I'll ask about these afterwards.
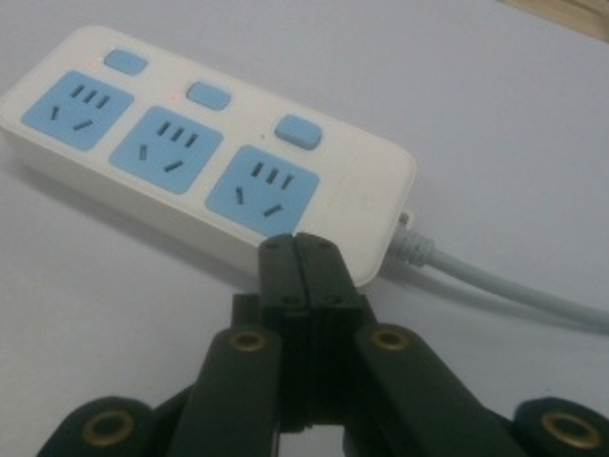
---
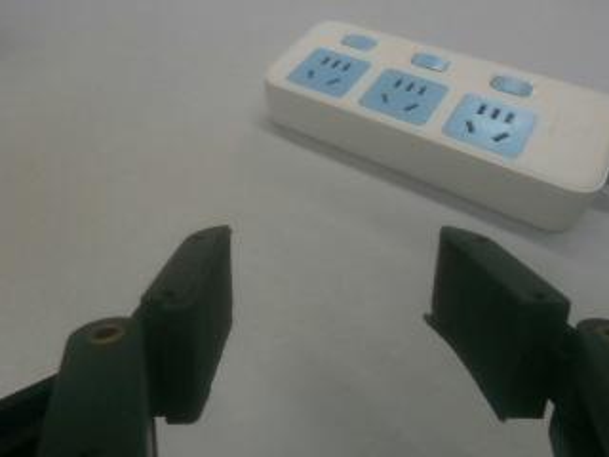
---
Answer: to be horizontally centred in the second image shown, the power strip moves left.
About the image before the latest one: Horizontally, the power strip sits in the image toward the left.
